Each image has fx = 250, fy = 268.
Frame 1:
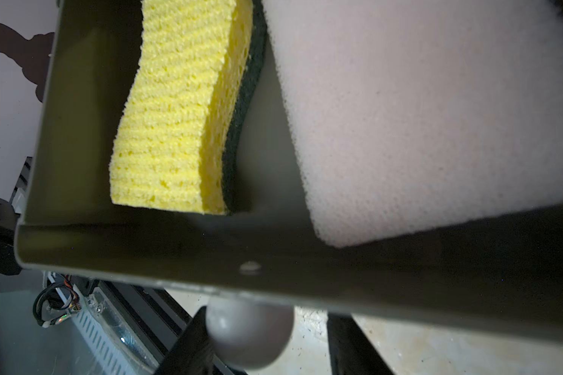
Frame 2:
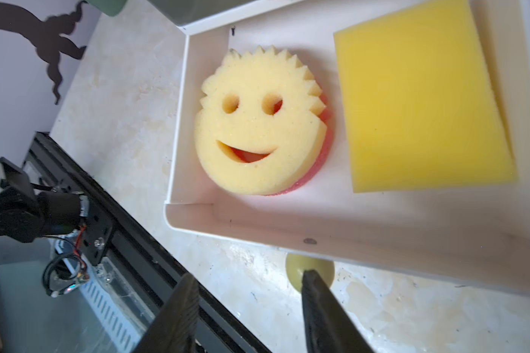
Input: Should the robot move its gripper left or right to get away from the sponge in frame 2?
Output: left
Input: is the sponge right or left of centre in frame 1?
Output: left
